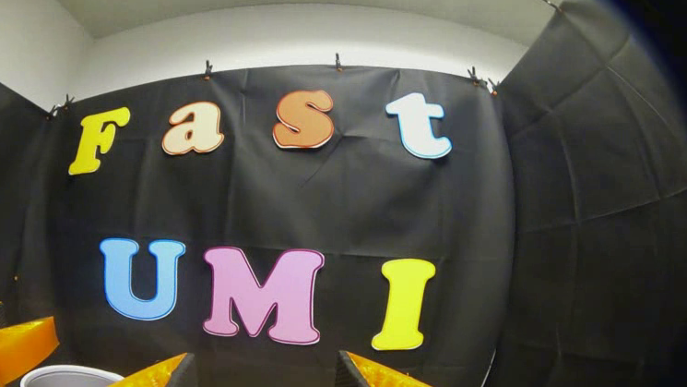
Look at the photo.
> What distance separates the surface at (x=293, y=165) from the camera? Use centimeters.
94.5 centimeters
> the surface at (x=471, y=139) further than 300 centimeters from cam
Reply YES or NO.
NO
> What's the depth of the surface at (x=468, y=340) in this frame? Use centimeters.
80.0 centimeters
> If I'm looking through this camera, how far away is the surface at (x=419, y=273)? Use centimeters.
83.8 centimeters
> What is the depth separation between the surface at (x=72, y=294) and the surface at (x=341, y=88), the farther of the two? Use centimeters.
58.5 centimeters
> Say the depth of the surface at (x=126, y=333). Use centimeters.
62.9 centimeters
> How far would I have to move to get from the surface at (x=293, y=165) to the surface at (x=471, y=139) in a straight line? Use centimeters.
77.5 centimeters
